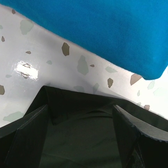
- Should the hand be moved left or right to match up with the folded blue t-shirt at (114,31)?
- Right.
